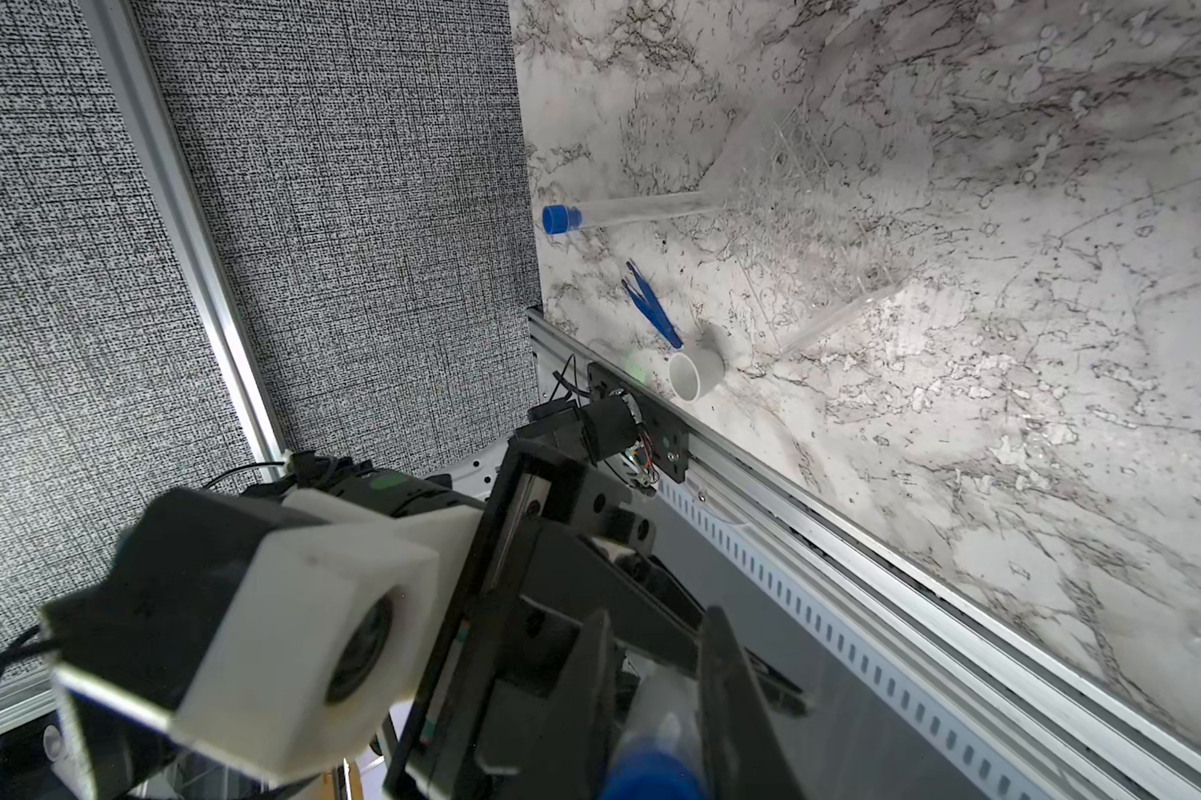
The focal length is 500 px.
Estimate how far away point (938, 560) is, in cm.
31.5
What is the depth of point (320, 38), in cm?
58.5
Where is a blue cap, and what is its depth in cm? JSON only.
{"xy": [560, 217], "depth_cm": 28.4}
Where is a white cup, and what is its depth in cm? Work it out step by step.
Pixel: (694, 366)
Opposite edges: (670, 384), (720, 357)
Span in the image = sqrt((720 - 670)^2 + (384 - 357)^2) = 57 px
Real span ≈ 5.1 cm
Depth = focal length * real span / span in the image = 500 * 5.1 / 57 = 44.7 cm
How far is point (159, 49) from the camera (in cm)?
51.0
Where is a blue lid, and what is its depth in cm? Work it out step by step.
Pixel: (654, 789)
Opposite edges: (604, 784), (701, 784)
Span in the image = 701 - 604 = 97 px
Real span ≈ 1.2 cm
Depth = focal length * real span / span in the image = 500 * 1.2 / 97 = 6.2 cm
